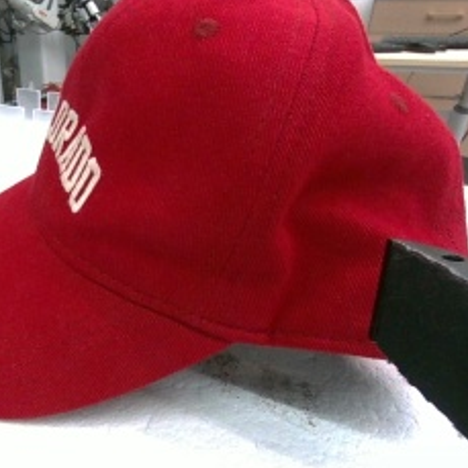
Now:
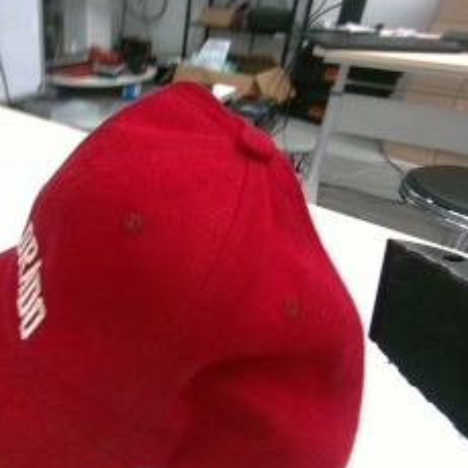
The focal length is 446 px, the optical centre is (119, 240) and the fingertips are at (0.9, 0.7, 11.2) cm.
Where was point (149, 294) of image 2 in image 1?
[240, 88]
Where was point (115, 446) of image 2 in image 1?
[203, 317]
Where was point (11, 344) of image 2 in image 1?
[57, 228]
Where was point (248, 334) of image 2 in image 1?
[361, 128]
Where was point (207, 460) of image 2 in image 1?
[319, 309]
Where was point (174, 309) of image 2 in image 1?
[275, 99]
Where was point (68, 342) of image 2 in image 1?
[137, 190]
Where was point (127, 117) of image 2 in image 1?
out of view
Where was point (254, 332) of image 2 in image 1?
[367, 125]
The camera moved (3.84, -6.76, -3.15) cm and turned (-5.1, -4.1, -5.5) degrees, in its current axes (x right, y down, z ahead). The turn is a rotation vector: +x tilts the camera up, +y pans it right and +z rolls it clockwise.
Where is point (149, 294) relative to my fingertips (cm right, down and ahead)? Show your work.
In image 1: (240, 88)
Lens distortion: small
Without the rotation = (240, 88) rotated by (5.1, 4.1, 5.5) degrees = (297, 53)
Disparity in y = 53 − 294 = -241 px
Pixels from centre = 53 − 240 = -187 px
Depth = (focal length × move down − pixels from centre × move ahead) / disparity = (446 × (-6.76) − (-187) × (-3.15)) / (-241) = (-3014.96 − 589.05) / (-241) = -3604.01 / (-241) = 15.0 cm
Right of the camera = (x − centre x) × depth / focal length = (149 − 119) × 15.0 / 446 = 1.0 cm
Down from the camera = (y − centre y) × depth / focal length = (294 − 240) × 15.0 / 446 = 1.8 cm
Offset = (right, down, depth) − fingertips = (1.0, 1.8, 15.0) − (0.9, 0.7, 11.2) = (0.1, 1.1, 3.8) cm
If I closed now, would that point be between the fingertips? no
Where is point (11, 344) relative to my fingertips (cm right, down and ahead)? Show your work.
In image 1: (57, 228)
Lens distortion: small
Without the rotation = (57, 228) rotated by (5.1, 4.1, 5.5) degrees = (92, 184)
Disparity in y = 184 − 344 = -160 px
Pixels from centre = 184 − 240 = -56 px
Depth = (focal length × move down − pixels from centre × move ahead) / disparity = (446 × (-6.76) − (-56) × (-3.15)) / (-160) = (-3014.96 − 176.4) / (-160) = -3191.36 / (-160) = 19.9 cm
Right of the camera = (x − centre x) × depth / focal length = (11 − 119) × 19.9 / 446 = -4.8 cm
Down from the camera = (y − centre y) × depth / focal length = (344 − 240) × 19.9 / 446 = 4.6 cm
Offset = (right, down, depth) − fingertips = (-4.8, 4.6, 19.9) − (0.9, 0.7, 11.2) = (-5.7, 3.9, 8.7) cm
If I closed now, would that point be between the fingertips? no
